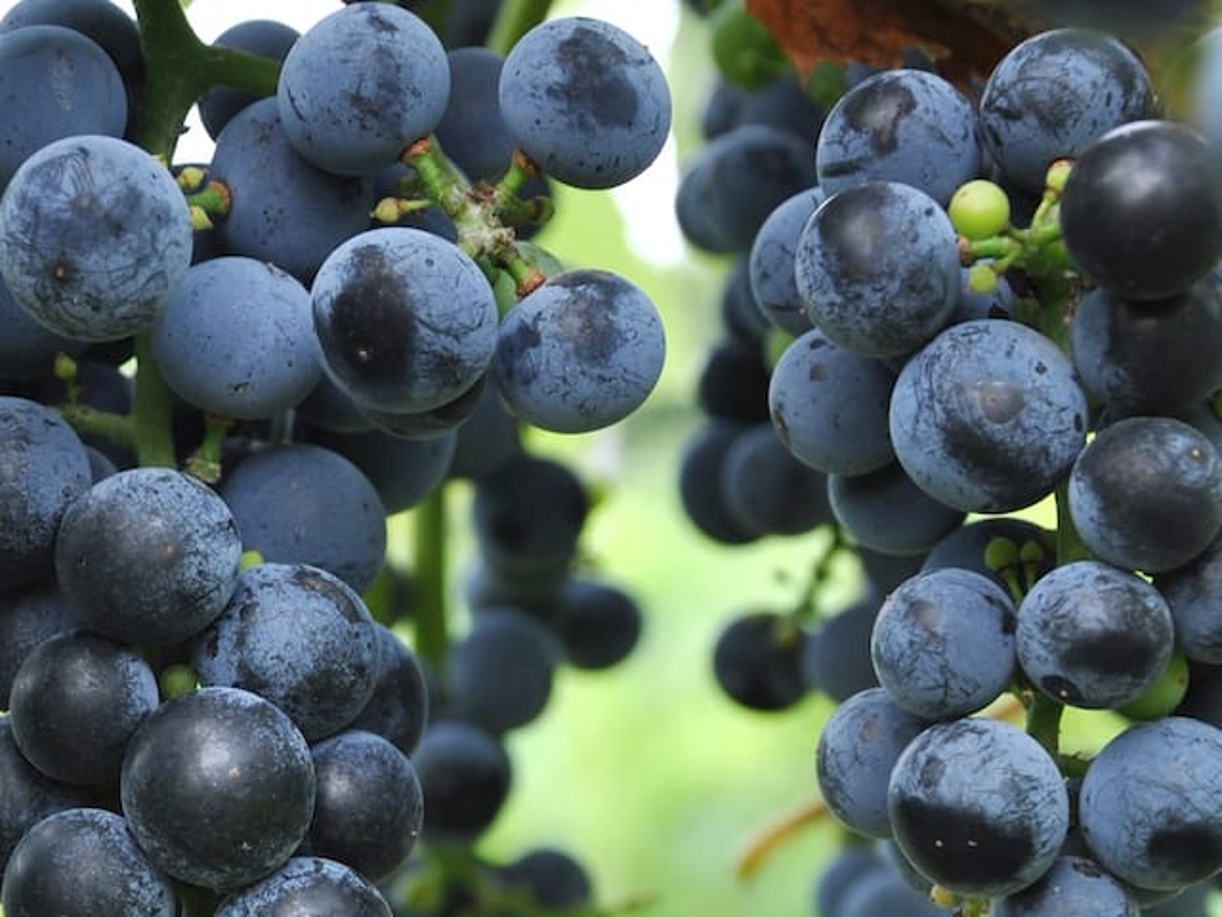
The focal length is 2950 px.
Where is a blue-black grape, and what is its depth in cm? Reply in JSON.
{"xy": [988, 417], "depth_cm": 23.5}
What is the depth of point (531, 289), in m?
0.245
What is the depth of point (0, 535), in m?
0.244
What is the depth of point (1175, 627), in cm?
23.8
